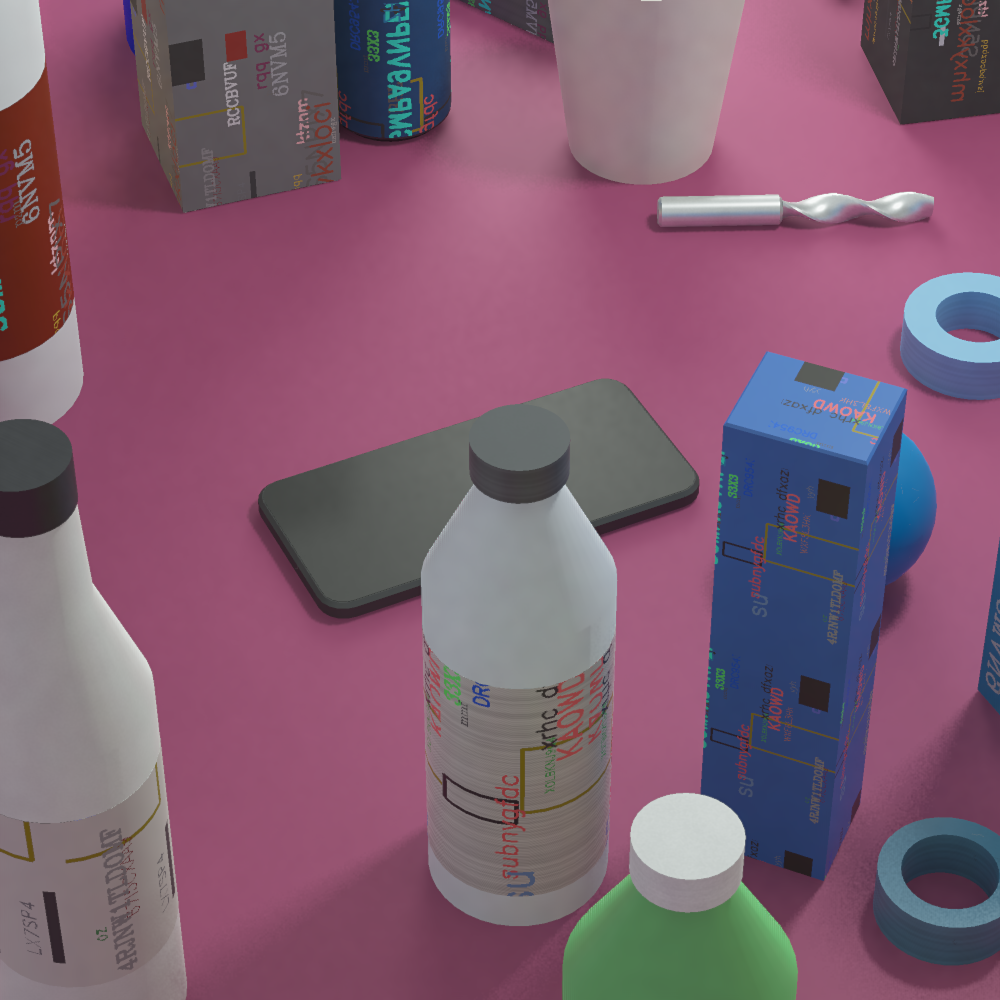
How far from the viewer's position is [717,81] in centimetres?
129.0

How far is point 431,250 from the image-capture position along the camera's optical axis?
128.2 centimetres

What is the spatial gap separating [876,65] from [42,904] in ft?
2.061

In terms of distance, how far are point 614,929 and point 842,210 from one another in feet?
1.758

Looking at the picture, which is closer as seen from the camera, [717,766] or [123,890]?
[123,890]

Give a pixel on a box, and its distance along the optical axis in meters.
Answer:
(799,604), 0.949 meters

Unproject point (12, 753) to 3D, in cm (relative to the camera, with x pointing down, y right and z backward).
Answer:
(7.2, -13.9, -87.7)

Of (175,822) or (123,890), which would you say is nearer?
(123,890)

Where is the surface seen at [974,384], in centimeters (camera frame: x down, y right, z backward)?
(-4.5, 18.5, -120.5)

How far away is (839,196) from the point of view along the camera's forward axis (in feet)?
4.228

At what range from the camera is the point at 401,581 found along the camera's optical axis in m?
1.123

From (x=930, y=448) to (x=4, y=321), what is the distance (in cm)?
35.6

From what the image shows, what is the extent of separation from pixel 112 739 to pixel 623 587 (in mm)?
296

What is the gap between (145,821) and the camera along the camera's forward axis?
3.002 ft

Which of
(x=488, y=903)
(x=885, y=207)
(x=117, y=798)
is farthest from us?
(x=885, y=207)

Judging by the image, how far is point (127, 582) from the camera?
1134mm

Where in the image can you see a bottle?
(518,681)

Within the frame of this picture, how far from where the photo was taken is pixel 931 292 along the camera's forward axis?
1230mm

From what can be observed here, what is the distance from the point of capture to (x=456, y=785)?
978 mm
